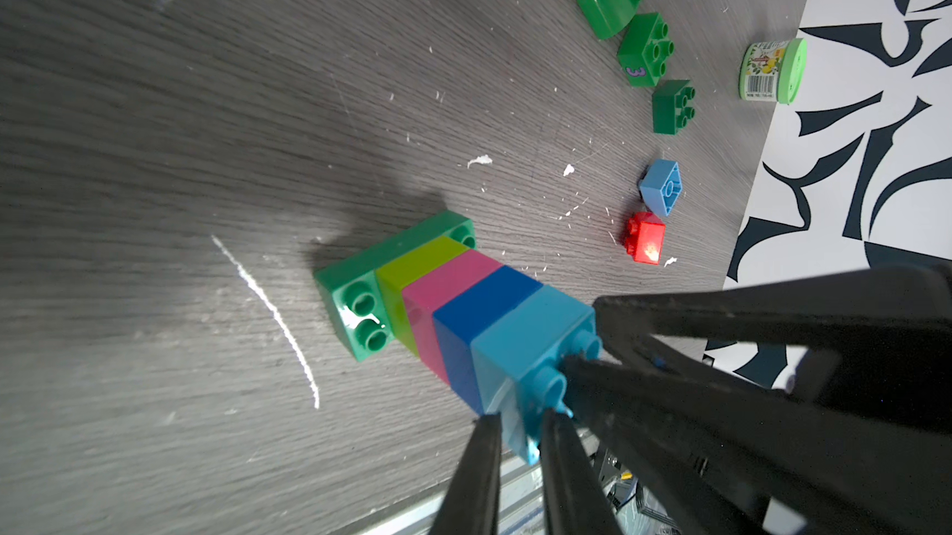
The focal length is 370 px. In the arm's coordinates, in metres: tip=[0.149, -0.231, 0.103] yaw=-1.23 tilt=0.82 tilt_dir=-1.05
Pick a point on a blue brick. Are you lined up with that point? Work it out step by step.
Blue brick: at (662, 189)
Where the gripper would land, going straight down: (487, 412)
Gap right in the image ≈ 0.246 m
Gap up in the image ≈ 0.004 m
Image right, in the arm's axes = (cos(yaw), sin(yaw)) = (cos(-1.23), sin(-1.23)) = (0.334, -0.942)
Image up, in the arm's axes = (-sin(yaw), cos(yaw)) = (0.942, 0.334)
Move = gap right × image right + gap up × image up = 0.246 × (0.334, -0.942) + 0.004 × (0.942, 0.334) = (0.086, -0.230) m
New position = tip + move = (0.149, -0.231) + (0.086, -0.230) = (0.235, -0.461) m
Distance to move = √(0.086² + (-0.230)²) = 0.246 m
Lined up (within 0.02 m)? 0.246 ≥ 0.02, so no
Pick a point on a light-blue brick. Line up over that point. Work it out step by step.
Light-blue brick: at (527, 344)
Where the gripper would land, going straight down: (487, 412)
Gap right in the image ≈ 0.009 m
Gap up in the image ≈ 0.019 m
Image right, in the arm's axes = (cos(yaw), sin(yaw)) = (cos(-1.23), sin(-1.23)) = (0.334, -0.942)
Image up, in the arm's axes = (-sin(yaw), cos(yaw)) = (0.942, 0.334)
Move = gap right × image right + gap up × image up = 0.009 × (0.334, -0.942) + 0.019 × (0.942, 0.334) = (0.021, -0.002) m
New position = tip + move = (0.149, -0.231) + (0.021, -0.002) = (0.170, -0.233) m
Distance to move = √(0.021² + (-0.002)²) = 0.021 m
Lined up before moving (within 0.02 m)? 0.021 ≥ 0.02, so no
